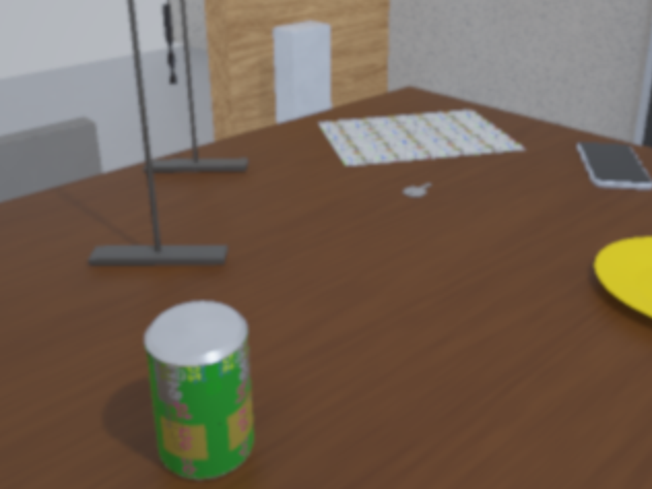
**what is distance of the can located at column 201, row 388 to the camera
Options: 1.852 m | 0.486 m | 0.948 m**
0.486 m

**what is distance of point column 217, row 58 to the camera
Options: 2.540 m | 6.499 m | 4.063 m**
2.540 m

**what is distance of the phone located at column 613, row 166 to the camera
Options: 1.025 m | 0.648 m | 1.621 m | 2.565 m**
1.025 m

